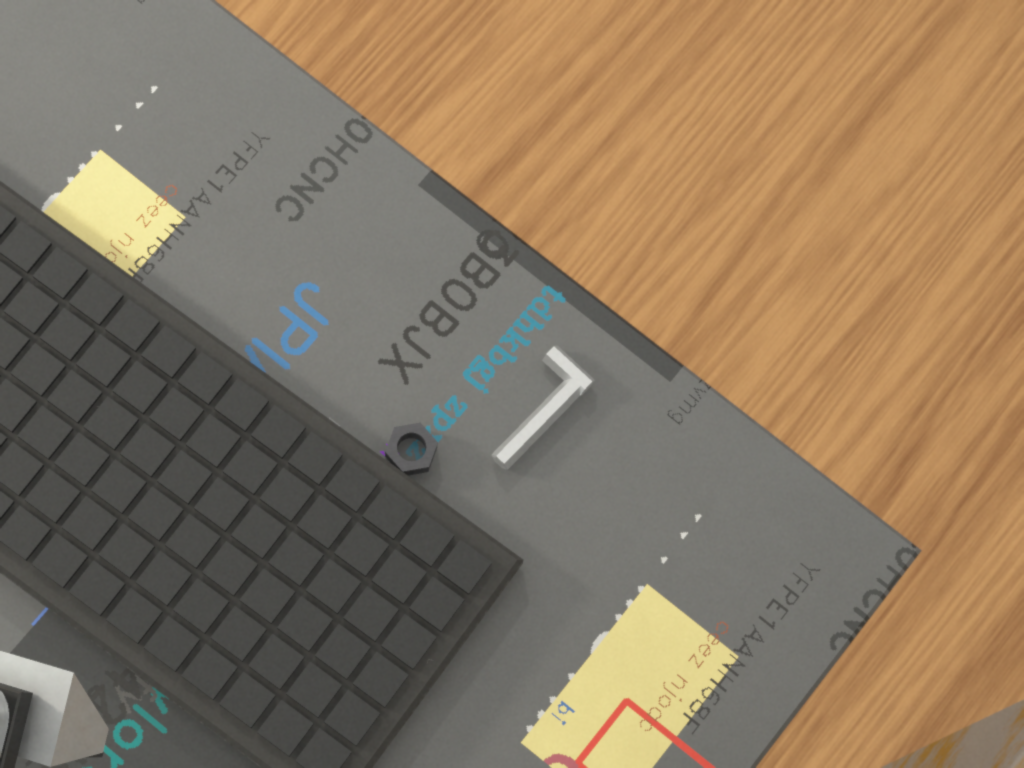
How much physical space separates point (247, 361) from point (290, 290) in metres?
0.041

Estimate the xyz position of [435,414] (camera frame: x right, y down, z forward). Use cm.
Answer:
(-3.2, 1.3, 98.5)

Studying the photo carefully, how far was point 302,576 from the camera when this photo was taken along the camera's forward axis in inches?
37.29

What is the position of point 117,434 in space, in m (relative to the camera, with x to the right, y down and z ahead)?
(-0.162, 0.021, 0.958)

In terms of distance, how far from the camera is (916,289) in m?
2.010

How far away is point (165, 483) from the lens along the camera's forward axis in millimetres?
954

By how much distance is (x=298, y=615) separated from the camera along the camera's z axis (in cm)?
94.3

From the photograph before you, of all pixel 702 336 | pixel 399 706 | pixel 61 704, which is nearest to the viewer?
pixel 61 704

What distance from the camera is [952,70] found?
206.4 cm

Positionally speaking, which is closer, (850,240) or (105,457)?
(105,457)

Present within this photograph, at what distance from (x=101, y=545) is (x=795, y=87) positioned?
1.222m

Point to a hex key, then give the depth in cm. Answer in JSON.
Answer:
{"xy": [547, 409], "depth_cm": 98.0}

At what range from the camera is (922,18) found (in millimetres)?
2075

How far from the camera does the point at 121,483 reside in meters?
0.953

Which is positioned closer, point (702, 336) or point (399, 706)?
point (399, 706)

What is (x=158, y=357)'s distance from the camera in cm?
96.7

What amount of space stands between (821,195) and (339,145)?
107.2 centimetres

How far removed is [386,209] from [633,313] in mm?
996
